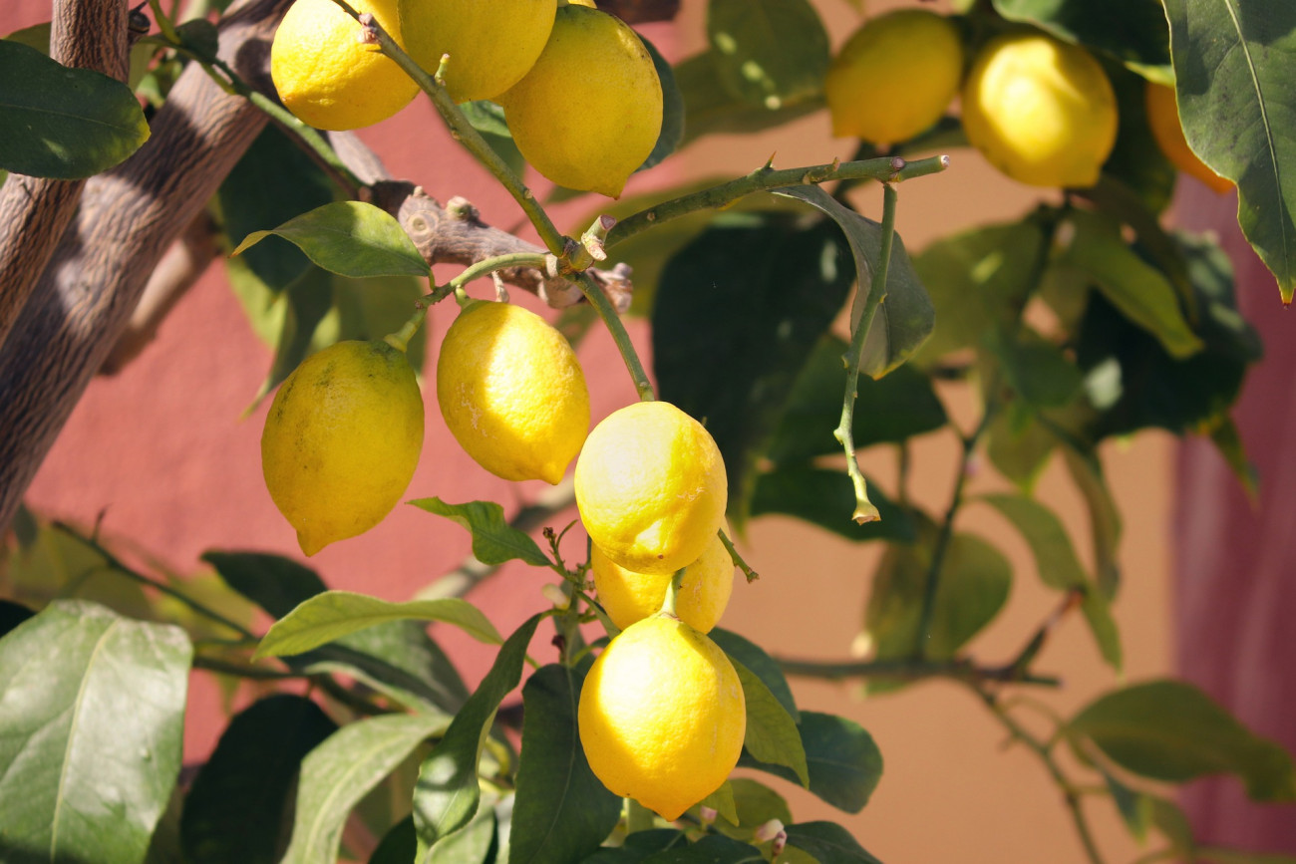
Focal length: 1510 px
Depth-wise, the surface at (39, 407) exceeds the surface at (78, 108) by 5.0 in.
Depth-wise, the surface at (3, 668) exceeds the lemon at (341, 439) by 5.7 in.
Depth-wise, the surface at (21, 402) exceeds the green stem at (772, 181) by 6.6 in.
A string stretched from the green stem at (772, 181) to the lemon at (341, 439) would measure 7.4 in.
